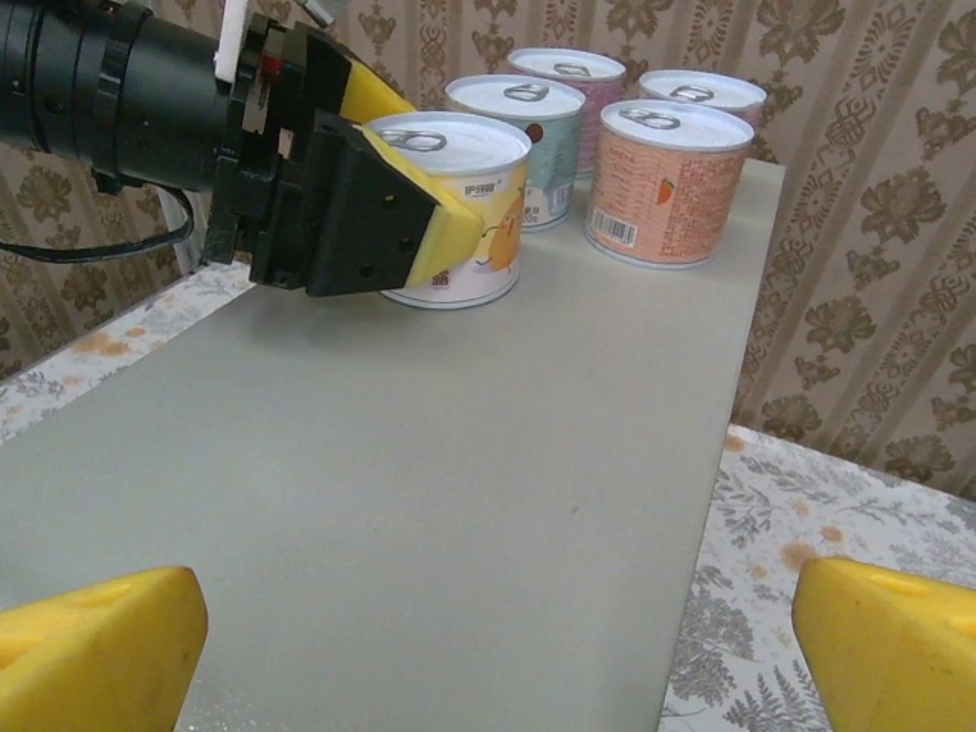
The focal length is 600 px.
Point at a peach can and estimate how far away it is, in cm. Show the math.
Pixel: (668, 156)
Edge pixels: (596, 174), (733, 195)
Size in pixels = √((733 − 596)² + (195 − 174)²) = 139 px
True size ≈ 6.8 cm
Distance from the camera = focal length × true size / size in pixels = 600 × 6.8 / 139 = 29.4 cm
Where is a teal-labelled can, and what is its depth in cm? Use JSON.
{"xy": [543, 107], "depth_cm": 30.3}
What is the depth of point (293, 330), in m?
0.244
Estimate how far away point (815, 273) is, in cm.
61.4
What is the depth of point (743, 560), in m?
0.581
